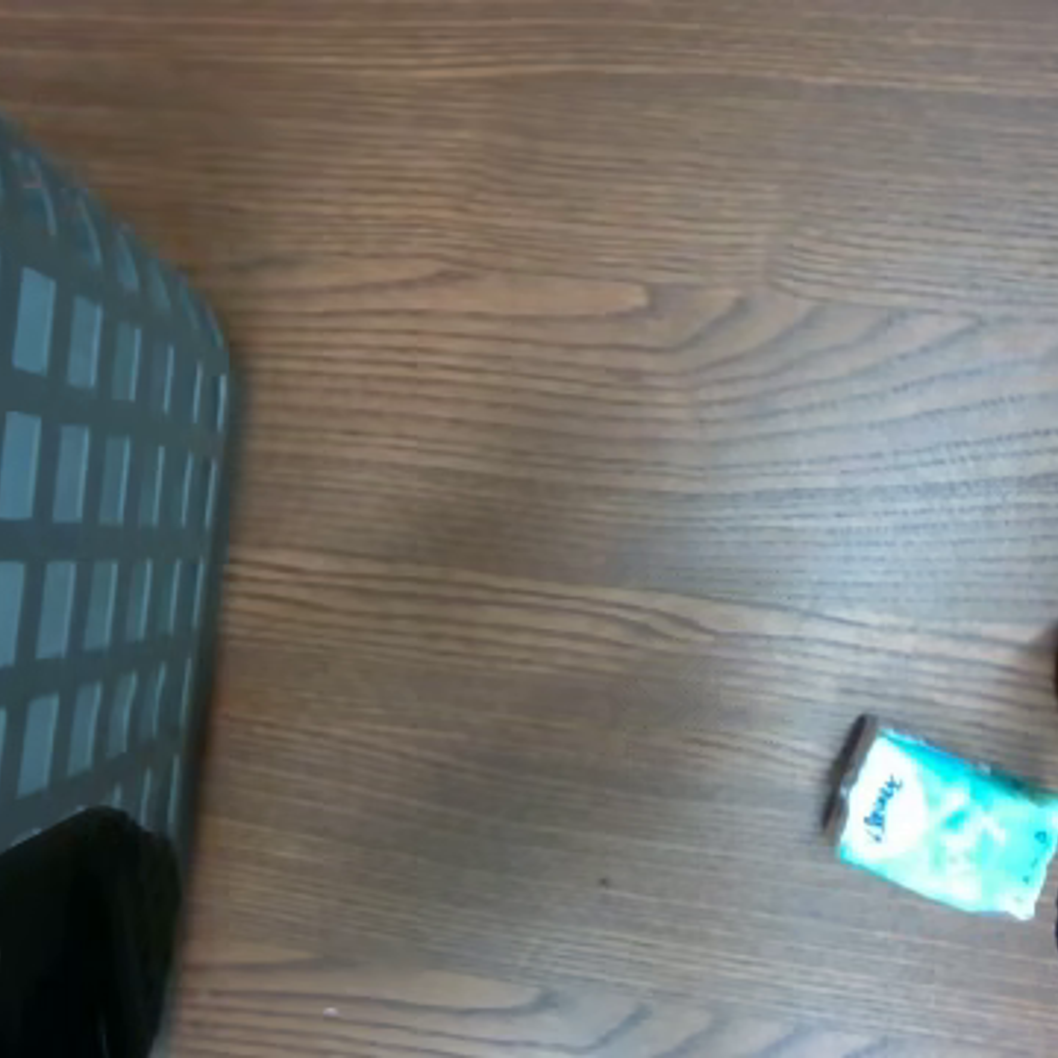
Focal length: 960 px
object width the teal packet located at (941, 824) ... 50 millimetres
